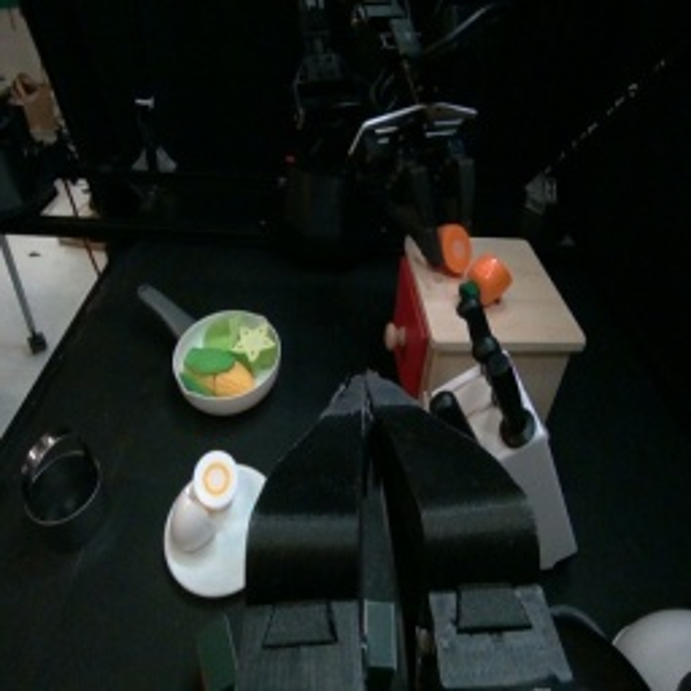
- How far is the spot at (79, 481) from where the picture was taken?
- Approx. 38.9 centimetres.
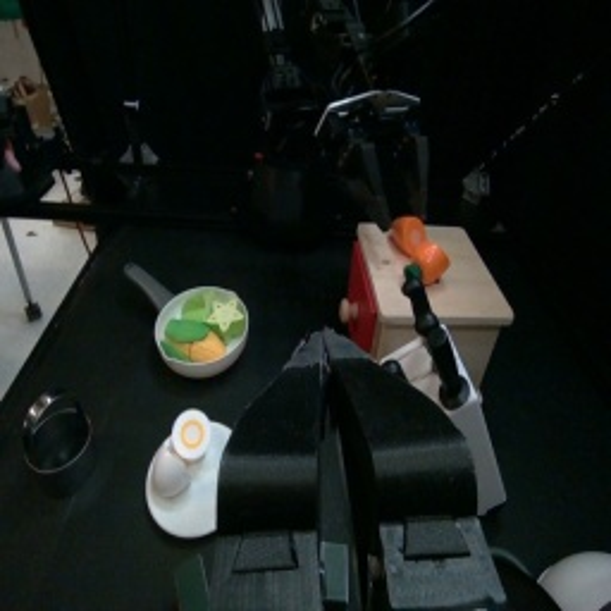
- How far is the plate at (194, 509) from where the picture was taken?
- Approx. 36.2 centimetres.
